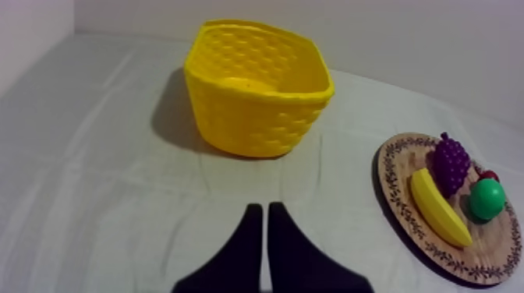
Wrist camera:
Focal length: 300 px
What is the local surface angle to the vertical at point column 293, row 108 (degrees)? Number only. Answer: 8
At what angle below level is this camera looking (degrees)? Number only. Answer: 41
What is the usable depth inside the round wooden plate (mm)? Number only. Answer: 12
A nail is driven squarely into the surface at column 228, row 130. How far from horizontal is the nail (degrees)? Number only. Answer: 9
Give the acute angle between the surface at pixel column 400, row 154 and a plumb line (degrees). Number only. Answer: 84
